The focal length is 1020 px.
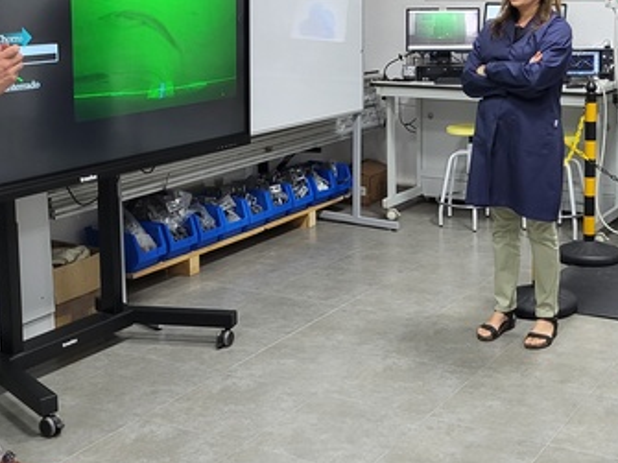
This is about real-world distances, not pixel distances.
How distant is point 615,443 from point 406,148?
3856 mm

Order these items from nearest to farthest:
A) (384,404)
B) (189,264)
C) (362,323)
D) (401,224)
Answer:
(384,404) → (362,323) → (189,264) → (401,224)

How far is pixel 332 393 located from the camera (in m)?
3.62

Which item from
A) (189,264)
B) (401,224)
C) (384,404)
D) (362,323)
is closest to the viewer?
(384,404)

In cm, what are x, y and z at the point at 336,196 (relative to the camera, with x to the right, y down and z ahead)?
(17, -21, 622)

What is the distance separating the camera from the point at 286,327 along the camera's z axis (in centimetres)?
433

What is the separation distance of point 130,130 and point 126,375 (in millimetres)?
900

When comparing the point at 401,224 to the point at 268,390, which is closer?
the point at 268,390

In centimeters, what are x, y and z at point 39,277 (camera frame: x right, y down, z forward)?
(-104, 17, 413)

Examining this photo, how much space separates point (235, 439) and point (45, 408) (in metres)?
0.61

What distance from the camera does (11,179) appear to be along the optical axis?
337 centimetres

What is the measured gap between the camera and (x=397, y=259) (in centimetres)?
531

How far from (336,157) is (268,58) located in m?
1.68

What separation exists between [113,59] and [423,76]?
279 cm

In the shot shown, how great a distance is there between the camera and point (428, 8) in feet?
20.4

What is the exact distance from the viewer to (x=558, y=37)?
371 cm

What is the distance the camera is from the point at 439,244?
5.60 meters

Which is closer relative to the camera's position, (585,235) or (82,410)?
(82,410)

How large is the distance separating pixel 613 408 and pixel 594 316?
98 centimetres

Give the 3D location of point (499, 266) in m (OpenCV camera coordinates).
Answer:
(0.77, 0.14, 4.11)

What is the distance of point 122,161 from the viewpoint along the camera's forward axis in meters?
3.76

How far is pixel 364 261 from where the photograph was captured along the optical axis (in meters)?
5.29

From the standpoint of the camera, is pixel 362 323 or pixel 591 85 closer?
pixel 362 323
